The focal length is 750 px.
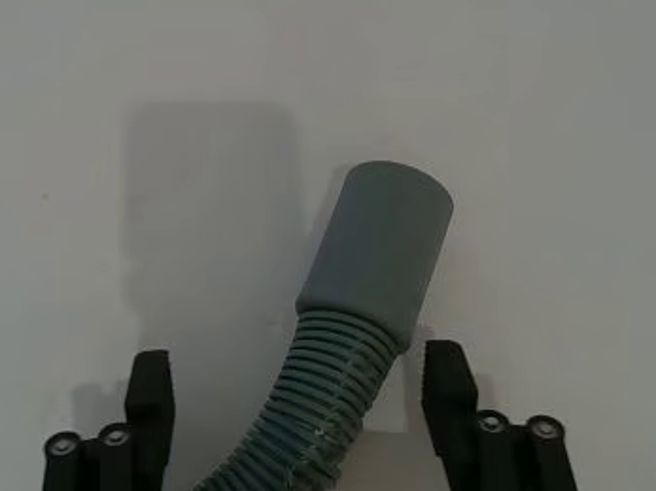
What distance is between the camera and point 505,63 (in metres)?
0.225

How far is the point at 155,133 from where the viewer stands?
0.711 ft

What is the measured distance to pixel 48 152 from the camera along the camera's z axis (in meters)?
0.215

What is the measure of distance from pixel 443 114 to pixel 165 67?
0.086 meters

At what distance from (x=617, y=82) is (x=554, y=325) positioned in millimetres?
77

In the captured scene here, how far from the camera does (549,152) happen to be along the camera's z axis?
0.214 meters

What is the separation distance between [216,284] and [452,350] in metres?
0.066

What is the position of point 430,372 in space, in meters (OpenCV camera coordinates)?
(0.022, 0.028, 0.168)

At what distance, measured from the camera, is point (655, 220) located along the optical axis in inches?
8.21

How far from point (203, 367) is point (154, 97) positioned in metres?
0.085

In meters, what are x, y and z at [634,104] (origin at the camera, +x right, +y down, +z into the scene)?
(0.088, -0.041, 0.220)

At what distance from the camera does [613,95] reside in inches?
8.68

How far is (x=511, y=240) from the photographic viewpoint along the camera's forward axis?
0.672 feet

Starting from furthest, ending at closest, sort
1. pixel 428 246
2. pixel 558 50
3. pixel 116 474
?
pixel 558 50 > pixel 428 246 > pixel 116 474

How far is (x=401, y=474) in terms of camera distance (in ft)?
0.602

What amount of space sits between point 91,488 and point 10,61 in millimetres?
149

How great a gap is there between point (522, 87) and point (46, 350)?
0.504 ft

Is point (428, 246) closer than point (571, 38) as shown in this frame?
Yes

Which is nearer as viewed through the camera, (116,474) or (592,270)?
(116,474)

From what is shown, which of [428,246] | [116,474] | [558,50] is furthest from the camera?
[558,50]

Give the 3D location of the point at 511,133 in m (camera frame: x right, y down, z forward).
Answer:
(0.052, -0.032, 0.216)

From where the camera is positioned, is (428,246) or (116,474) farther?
(428,246)

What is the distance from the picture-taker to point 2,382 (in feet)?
0.619
